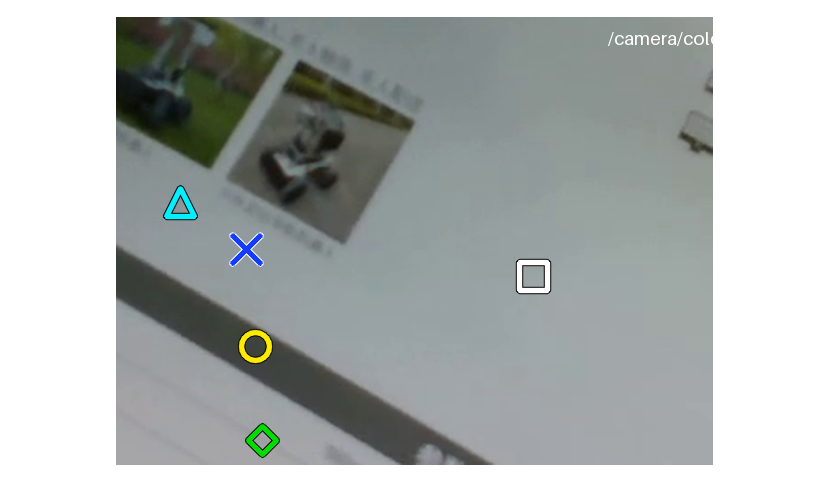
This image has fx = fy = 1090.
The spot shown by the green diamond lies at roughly 19.4 centimetres from the camera.
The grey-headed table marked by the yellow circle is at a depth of 19.8 centimetres.
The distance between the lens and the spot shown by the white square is 19.7 centimetres.
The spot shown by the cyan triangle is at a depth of 20.6 centimetres.
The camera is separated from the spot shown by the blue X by 20.2 centimetres.
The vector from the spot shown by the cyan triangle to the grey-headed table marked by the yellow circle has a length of 3.1 centimetres.
